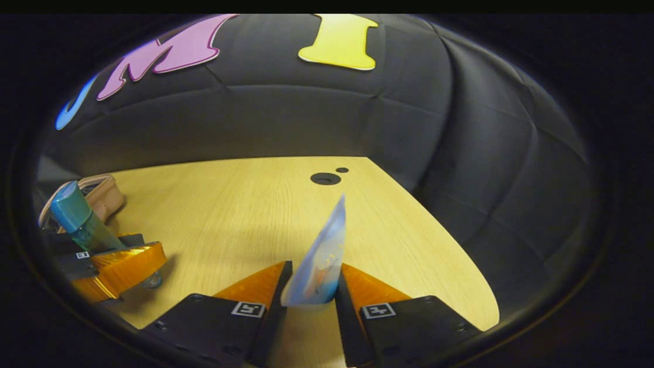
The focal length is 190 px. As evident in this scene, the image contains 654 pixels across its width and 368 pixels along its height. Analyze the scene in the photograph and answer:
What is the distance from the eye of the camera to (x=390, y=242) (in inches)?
8.49

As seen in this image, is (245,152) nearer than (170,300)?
No

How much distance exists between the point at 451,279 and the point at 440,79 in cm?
56.9

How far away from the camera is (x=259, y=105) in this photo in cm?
34.8

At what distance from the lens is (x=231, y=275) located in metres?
0.149

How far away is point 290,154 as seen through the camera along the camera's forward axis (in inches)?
18.01

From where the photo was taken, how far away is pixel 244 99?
0.329 metres

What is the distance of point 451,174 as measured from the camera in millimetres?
490

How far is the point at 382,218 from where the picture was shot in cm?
26.2

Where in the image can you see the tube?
(321, 261)

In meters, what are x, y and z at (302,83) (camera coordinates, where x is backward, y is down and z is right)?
(-0.341, -0.242, -0.046)

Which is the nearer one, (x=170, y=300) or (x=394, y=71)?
(x=170, y=300)

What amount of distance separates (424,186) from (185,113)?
28.37 inches

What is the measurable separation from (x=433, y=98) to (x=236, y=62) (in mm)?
515

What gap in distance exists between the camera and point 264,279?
0.102 m

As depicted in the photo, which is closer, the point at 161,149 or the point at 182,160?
the point at 161,149

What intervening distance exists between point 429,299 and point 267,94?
0.425 metres

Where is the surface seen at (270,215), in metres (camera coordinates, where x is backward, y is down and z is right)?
(-0.245, 0.049, -0.077)
